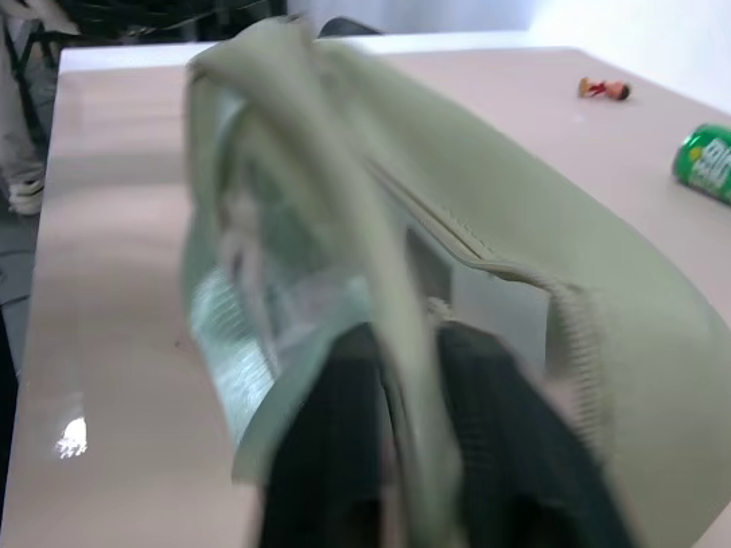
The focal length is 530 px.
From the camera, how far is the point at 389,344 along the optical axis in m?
0.084

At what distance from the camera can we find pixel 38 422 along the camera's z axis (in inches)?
9.74

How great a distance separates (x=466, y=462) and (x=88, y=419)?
238 millimetres

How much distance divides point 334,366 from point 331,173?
0.047 m

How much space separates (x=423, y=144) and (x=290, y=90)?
0.133 ft

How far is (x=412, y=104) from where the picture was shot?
14.9 centimetres

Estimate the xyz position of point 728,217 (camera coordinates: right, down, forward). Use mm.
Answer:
(312, -49, 459)

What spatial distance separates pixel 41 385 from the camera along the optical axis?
0.869ft

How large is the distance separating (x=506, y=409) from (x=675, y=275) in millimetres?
83

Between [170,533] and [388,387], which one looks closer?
[388,387]

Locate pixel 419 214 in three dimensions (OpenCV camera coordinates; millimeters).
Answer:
(14, -15, 134)

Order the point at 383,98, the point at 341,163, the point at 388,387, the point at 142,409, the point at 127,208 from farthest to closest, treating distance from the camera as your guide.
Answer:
the point at 127,208
the point at 142,409
the point at 383,98
the point at 341,163
the point at 388,387

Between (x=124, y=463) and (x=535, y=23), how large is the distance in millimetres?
1022

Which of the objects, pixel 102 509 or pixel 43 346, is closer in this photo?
pixel 102 509

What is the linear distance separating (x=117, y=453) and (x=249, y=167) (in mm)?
158

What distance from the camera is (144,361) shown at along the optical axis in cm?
28.2

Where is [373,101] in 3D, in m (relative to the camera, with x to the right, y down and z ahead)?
(0.002, -0.048, 0.148)

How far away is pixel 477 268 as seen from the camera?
0.117 m

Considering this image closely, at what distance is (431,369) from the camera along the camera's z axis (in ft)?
0.267

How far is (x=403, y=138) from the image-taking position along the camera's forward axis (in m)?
0.149

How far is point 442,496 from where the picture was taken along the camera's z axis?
0.072 meters

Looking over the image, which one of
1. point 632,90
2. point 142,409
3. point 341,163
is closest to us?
point 341,163
